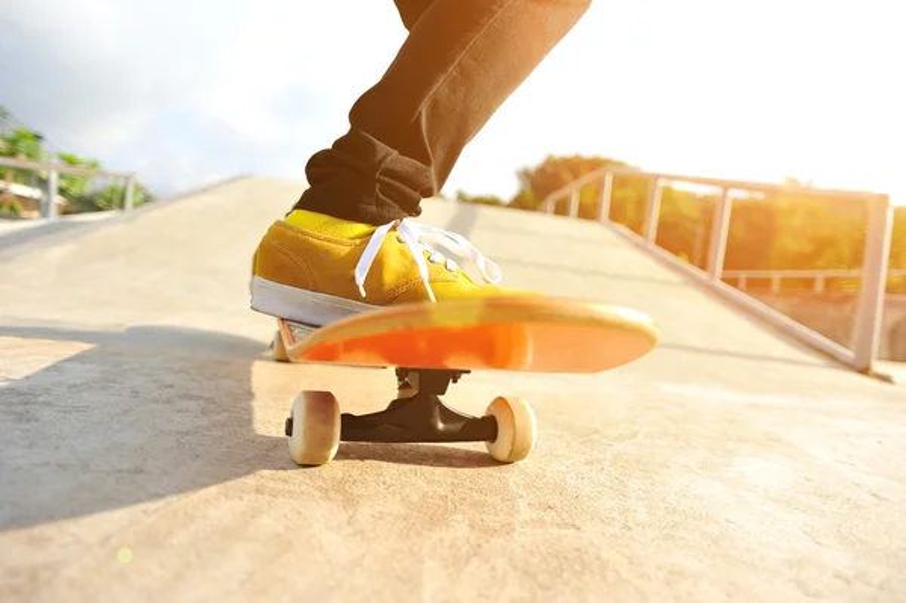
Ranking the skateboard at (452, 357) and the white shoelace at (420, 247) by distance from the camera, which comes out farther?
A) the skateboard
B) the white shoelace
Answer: B
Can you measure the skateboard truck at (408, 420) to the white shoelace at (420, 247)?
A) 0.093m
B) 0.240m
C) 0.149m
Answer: C
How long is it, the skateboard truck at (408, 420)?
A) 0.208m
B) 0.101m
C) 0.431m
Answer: A
